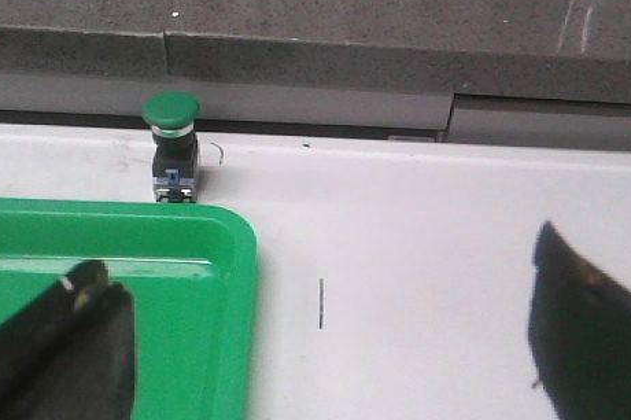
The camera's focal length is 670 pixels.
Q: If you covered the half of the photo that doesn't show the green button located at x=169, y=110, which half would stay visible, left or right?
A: left
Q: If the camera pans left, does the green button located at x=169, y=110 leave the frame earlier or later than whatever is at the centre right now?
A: later
